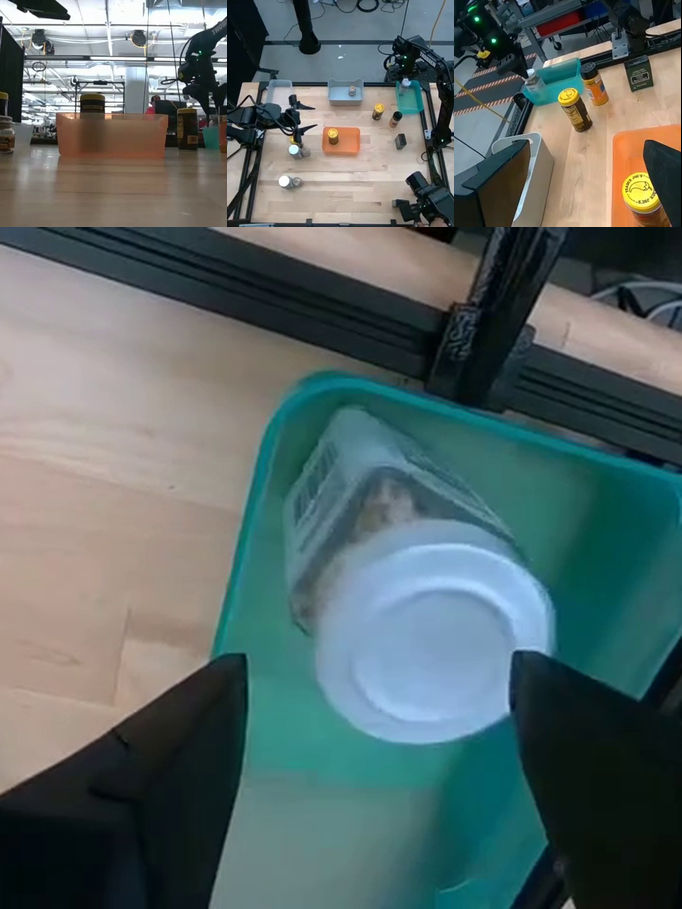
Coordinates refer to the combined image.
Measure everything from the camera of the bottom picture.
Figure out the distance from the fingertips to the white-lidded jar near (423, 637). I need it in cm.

Estimated at 1.2 cm.

